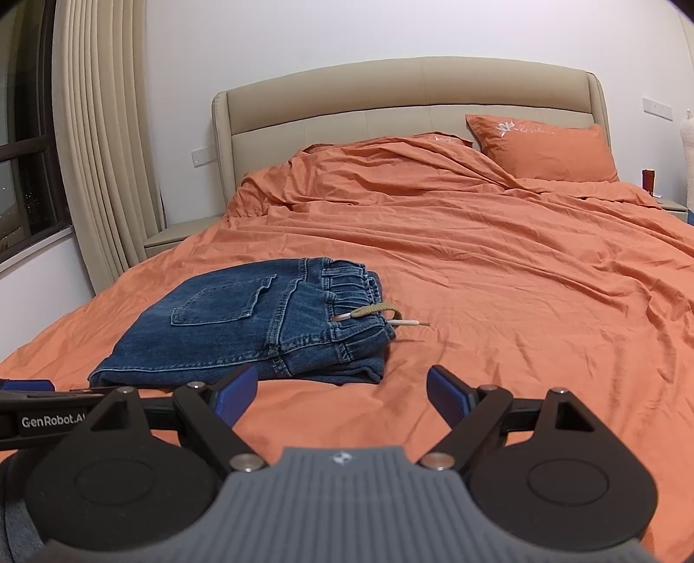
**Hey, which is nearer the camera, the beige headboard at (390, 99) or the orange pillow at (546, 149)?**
orange pillow

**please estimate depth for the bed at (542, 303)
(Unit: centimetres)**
38

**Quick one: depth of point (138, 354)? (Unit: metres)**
0.34

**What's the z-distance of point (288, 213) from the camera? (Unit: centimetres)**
95

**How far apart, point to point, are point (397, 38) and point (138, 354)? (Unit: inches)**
64

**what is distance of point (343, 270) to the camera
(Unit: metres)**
0.44

